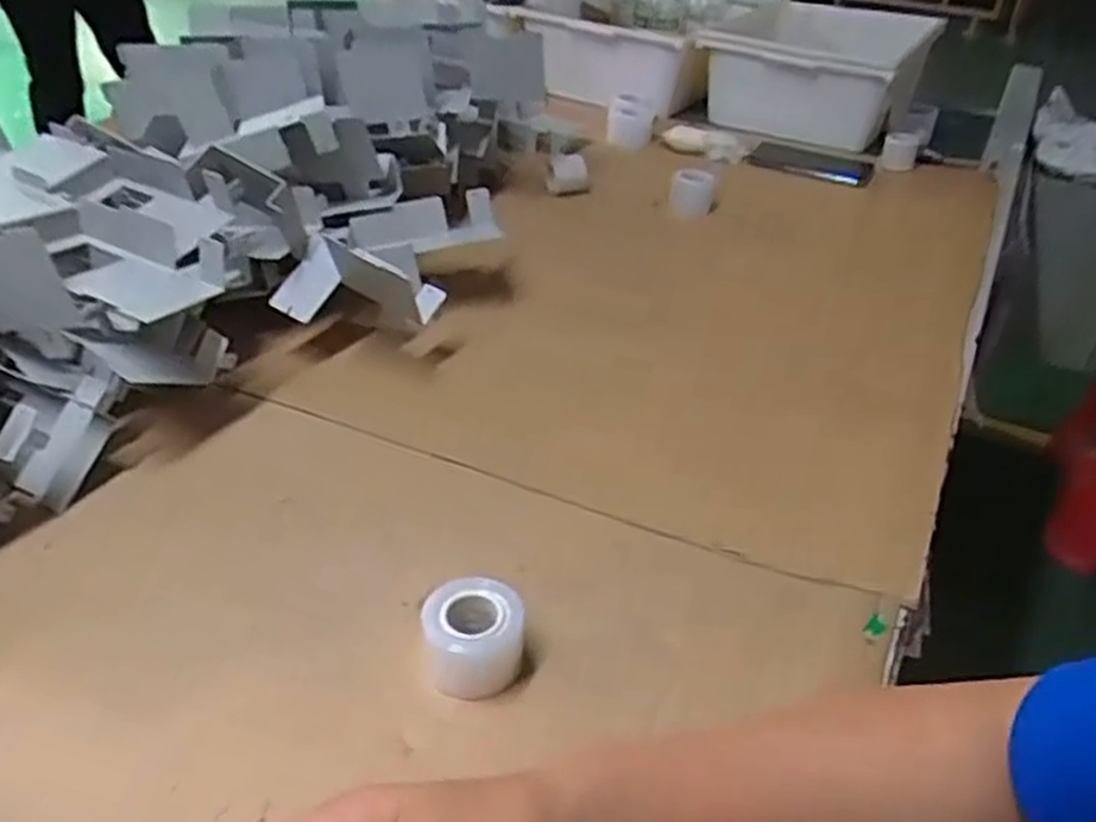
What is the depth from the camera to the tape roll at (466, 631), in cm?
50.9
